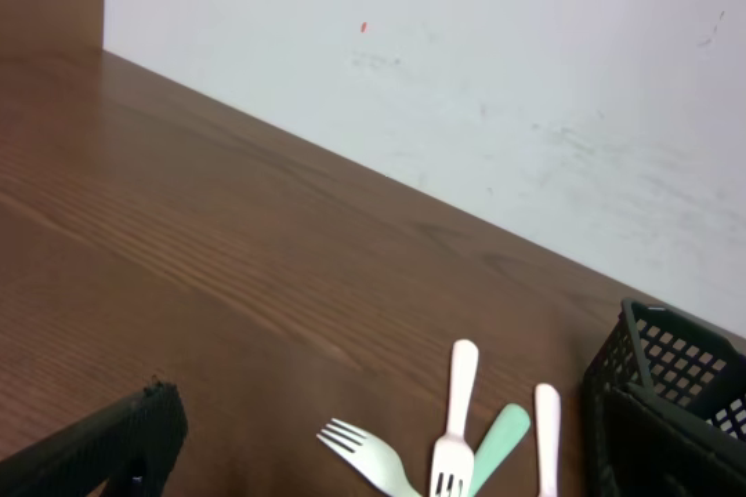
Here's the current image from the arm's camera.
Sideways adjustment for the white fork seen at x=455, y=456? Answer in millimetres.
right: 45 mm
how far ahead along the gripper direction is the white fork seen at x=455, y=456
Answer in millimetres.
138 mm
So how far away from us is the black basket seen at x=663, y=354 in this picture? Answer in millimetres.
376 mm
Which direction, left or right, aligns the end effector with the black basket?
right
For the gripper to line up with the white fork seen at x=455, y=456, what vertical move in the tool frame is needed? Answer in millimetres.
down: 185 mm
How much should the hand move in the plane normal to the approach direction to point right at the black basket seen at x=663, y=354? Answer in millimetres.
right: 232 mm / down: 173 mm
